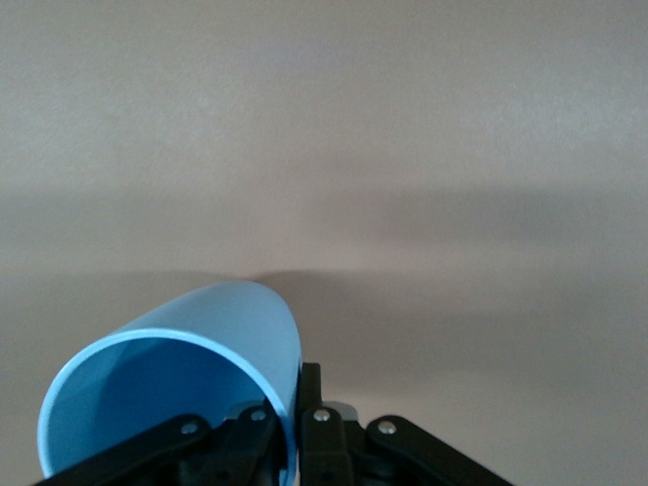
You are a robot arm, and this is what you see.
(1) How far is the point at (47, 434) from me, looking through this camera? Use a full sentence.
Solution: The camera's distance to the point at (47, 434) comes out to 121 mm.
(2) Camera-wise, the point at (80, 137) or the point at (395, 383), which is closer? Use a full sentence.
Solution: Looking at the point at (80, 137) and the point at (395, 383), what sits nearer the lens is the point at (80, 137).
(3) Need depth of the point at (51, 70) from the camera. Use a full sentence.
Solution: In this image, the depth of the point at (51, 70) is roughly 206 mm.
